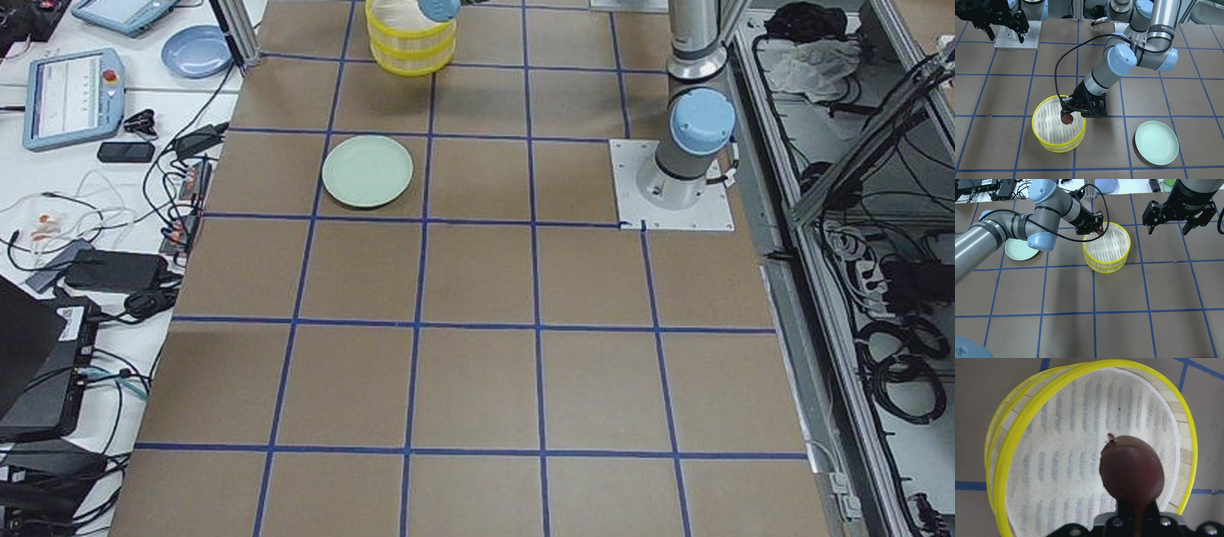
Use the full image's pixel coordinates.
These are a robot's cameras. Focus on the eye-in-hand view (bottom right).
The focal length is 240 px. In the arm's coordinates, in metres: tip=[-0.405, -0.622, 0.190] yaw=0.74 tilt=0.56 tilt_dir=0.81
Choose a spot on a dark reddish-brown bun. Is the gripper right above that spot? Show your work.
Dark reddish-brown bun: at (1130, 472)
Spot straight below the gripper: (1074, 465)
Offset right in the image ≈ -0.019 m (measured parallel to the ground, though from here the point appears right of the landing spot)
Offset up in the image ≈ 0.031 m (measured parallel to the ground, though from here the point appears below the landing spot)
Image right, in the arm's axes = (cos(yaw), sin(yaw)) = (cos(0.74), sin(0.74)) = (0.738, 0.674)
Image up, in the arm's axes = (-sin(yaw), cos(yaw)) = (-0.674, 0.738)
Move = offset right × image right + offset up × image up = -0.019 × (0.738, 0.674) + 0.031 × (-0.674, 0.738) = (-0.035, 0.010) m
Goal = tip + move = (-0.405, -0.622) + (-0.035, 0.010) = (-0.440, -0.612) m
Distance to move = √((-0.035)² + 0.010²) = 0.036 m
Lined up (within 0.02 m)? 0.036 ≥ 0.02, so no
